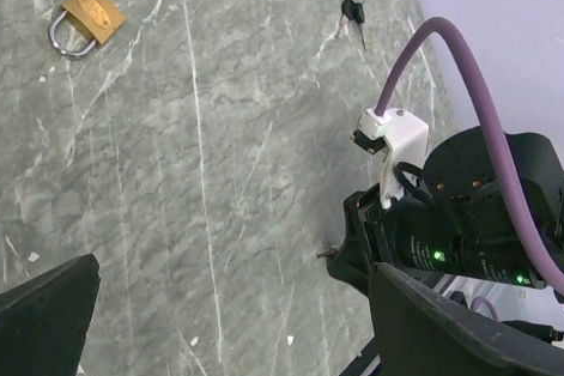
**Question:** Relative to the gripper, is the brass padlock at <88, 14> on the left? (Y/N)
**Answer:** Y

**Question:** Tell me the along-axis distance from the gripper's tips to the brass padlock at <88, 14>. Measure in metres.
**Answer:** 0.238m

